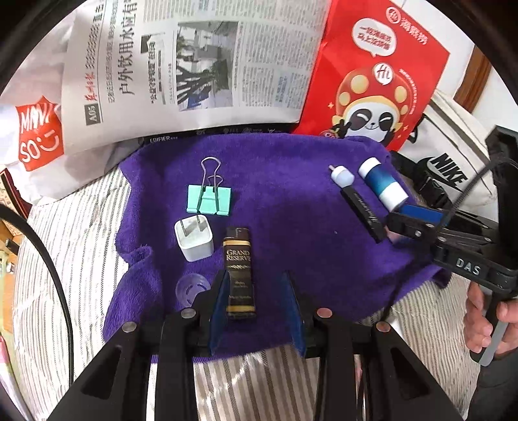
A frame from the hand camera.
The breadth of the white plug adapter seen at (193, 239) is about 28mm.
distance from the red panda bag seen at (376, 81) to the purple towel seen at (291, 207) is roughly 216mm
In the depth comparison of the red panda bag seen at (376, 81) and the newspaper seen at (194, 64), the closer one is the newspaper.
From where the picture was taken, the purple towel seen at (291, 207) is about 209mm away.
